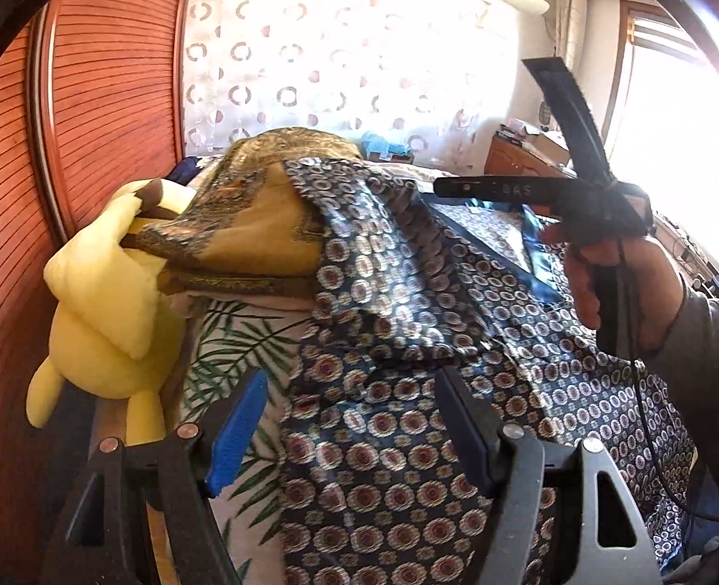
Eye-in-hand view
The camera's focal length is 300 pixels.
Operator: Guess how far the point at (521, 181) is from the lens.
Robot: 16.5 cm
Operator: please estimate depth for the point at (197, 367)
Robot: 16.8 cm
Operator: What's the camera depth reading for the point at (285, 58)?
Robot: 140.0 cm
